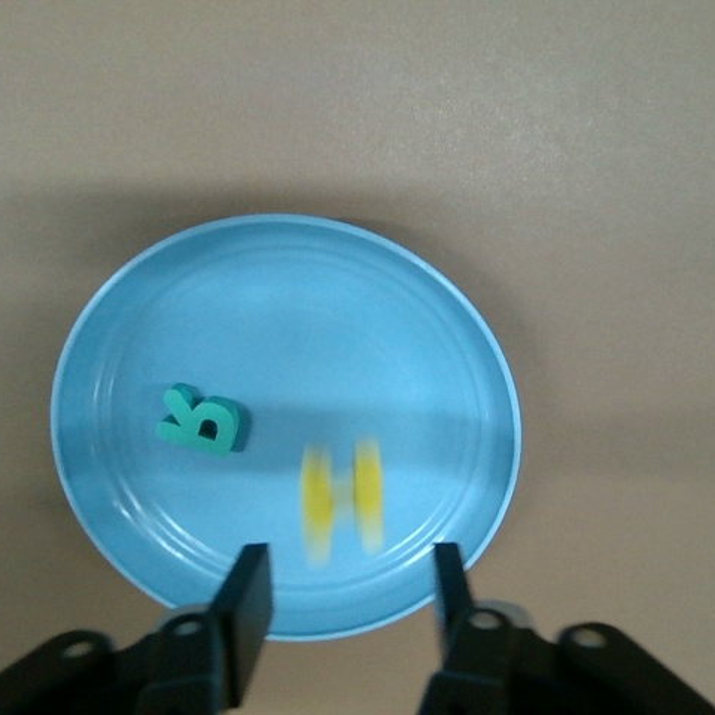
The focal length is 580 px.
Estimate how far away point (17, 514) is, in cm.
27.8
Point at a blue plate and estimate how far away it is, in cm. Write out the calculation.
Location: (401, 313)
Endpoints: (62, 354), (513, 495)
Size in the image = √((513 - 62)² + (495 - 354)²) = 473 px
Physical size ≈ 19.5 cm
Distance from the camera = focal length · physical size / size in the image = 580 · 19.5 / 473 = 23.9 cm
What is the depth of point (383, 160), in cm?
23.3
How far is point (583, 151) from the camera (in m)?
0.234
